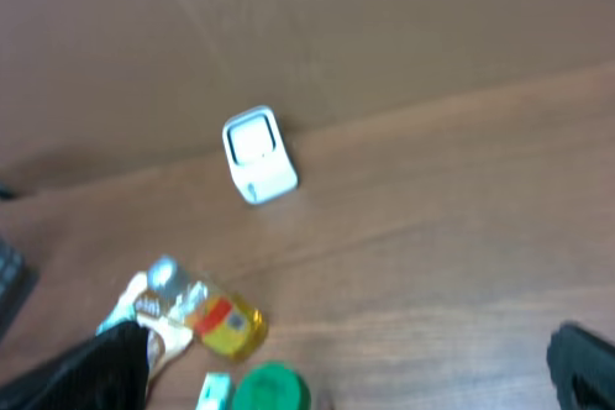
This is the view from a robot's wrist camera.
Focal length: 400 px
(1) On which side, left or right, of the fingers is the bottle at (227, 324)? Tell me briefly.
Solution: From the hand's current position, the bottle at (227, 324) is to the left.
(2) Please tell me the depth of the bottle at (227, 324) as seen from the camera. Tell me briefly.
Solution: Looking through the camera, the bottle at (227, 324) is about 42.1 cm away.
